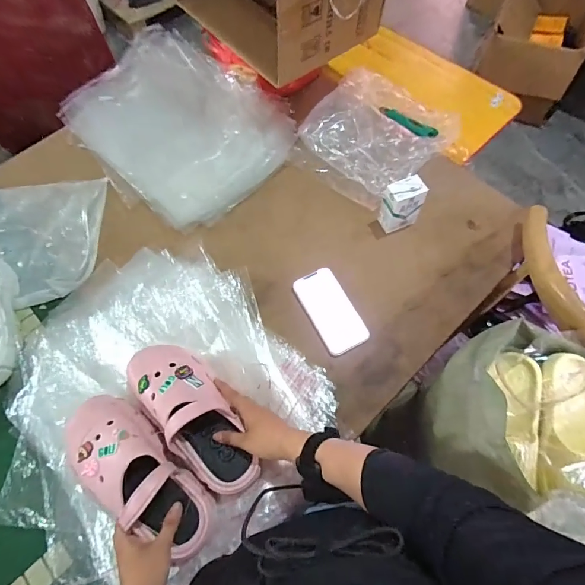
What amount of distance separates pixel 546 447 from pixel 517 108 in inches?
29.64

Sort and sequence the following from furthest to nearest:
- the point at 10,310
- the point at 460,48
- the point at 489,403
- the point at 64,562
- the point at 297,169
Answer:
the point at 460,48, the point at 297,169, the point at 10,310, the point at 64,562, the point at 489,403

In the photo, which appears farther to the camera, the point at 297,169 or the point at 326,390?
the point at 297,169

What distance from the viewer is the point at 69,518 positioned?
1.753 ft

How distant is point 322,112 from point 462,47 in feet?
5.23

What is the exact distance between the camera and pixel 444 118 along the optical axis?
2.774 ft

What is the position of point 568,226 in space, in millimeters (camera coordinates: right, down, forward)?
(653, -155, 896)

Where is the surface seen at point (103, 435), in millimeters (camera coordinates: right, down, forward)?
(-254, 193, 508)

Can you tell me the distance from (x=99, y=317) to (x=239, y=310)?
0.765 feet

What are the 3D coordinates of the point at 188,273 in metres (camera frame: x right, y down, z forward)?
(-0.180, -0.033, 0.656)

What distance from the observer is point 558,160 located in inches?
60.60

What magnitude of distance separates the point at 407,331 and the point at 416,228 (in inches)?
8.74

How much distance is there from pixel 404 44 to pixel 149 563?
1179mm

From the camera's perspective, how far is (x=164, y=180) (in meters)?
0.78

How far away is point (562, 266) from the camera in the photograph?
79.0 centimetres

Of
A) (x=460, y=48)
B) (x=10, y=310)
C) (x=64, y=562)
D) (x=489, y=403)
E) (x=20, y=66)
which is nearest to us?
(x=489, y=403)

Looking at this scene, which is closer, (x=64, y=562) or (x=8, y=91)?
(x=64, y=562)

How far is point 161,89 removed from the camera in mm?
856

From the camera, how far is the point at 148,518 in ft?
1.64

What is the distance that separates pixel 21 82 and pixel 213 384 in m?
1.07

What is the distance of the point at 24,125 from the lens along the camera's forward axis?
1088 mm

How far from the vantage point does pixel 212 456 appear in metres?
0.53

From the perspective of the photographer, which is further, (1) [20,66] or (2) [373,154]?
(1) [20,66]
